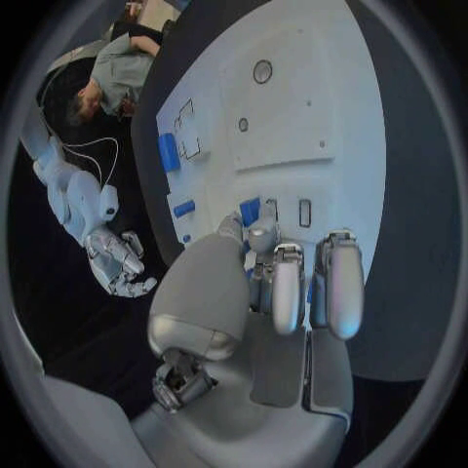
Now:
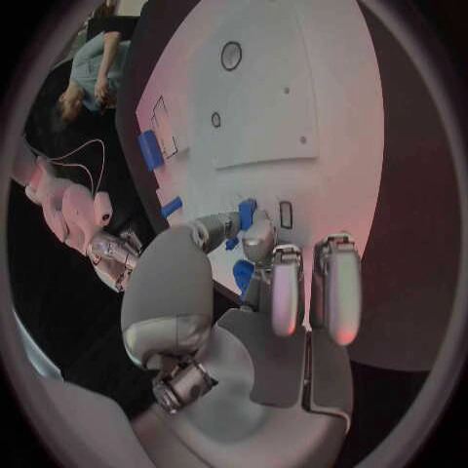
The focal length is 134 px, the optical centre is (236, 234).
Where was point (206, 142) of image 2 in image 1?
[230, 145]
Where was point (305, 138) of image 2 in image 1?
[324, 142]
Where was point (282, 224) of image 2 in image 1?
[300, 223]
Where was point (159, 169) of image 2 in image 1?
[174, 172]
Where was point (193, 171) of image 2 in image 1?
[212, 173]
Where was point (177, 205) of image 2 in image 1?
[190, 207]
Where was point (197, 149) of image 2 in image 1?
[220, 152]
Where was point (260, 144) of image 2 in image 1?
[284, 147]
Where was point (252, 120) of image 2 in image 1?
[278, 125]
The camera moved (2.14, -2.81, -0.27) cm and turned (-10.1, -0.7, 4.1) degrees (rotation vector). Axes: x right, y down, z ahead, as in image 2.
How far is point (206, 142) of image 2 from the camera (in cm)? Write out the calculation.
Same point in image 1: (230, 145)
Lens distortion: too large to triangulate
Depth by eye ≈ 13.2 cm
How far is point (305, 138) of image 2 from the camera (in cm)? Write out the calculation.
Same point in image 1: (324, 142)
Lens distortion: too large to triangulate
Depth by eye ≈ 7.8 cm
